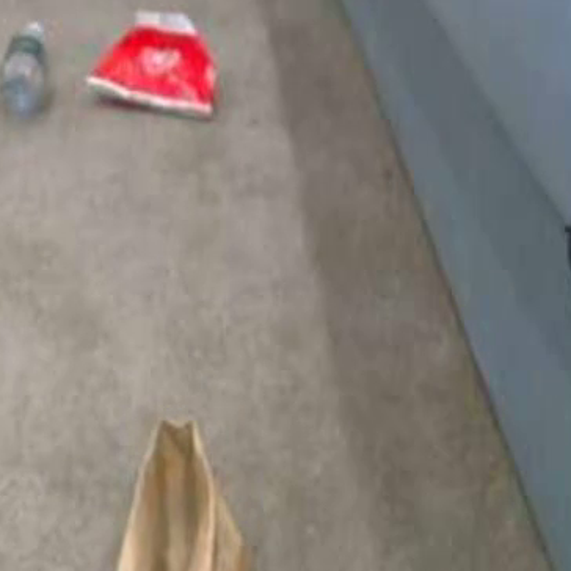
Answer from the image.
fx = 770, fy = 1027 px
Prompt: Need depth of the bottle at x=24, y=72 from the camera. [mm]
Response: 961

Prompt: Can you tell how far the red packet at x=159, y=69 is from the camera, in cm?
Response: 98.8

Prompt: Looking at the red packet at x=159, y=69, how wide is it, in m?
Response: 0.142

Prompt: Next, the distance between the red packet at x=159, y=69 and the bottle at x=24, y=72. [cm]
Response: 17.0

